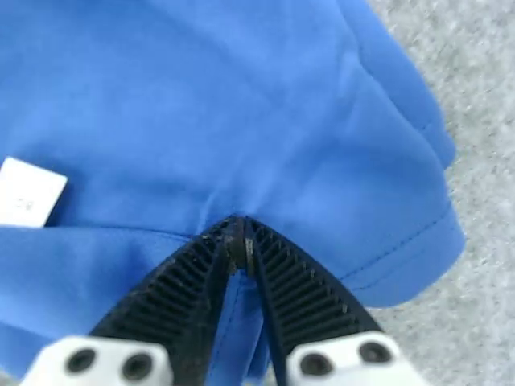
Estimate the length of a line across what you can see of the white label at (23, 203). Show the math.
Real size ~ 2.1 cm
Endpoints: (15, 226), (36, 166)
Size in pixels = sqrt((36 - 15)**2 + (226 - 166)**2) = 64 px
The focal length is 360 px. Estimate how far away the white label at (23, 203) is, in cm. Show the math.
Distance = focal length * real size / size in pixels = 360 * 2.1 / 64 = 11.8 cm
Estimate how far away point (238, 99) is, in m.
0.128
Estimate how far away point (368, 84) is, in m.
0.130
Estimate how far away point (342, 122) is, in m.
0.133
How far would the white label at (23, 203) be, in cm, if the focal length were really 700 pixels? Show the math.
Distance = focal length * real size / size in pixels = 700 * 2.1 / 64 = 23.0 cm
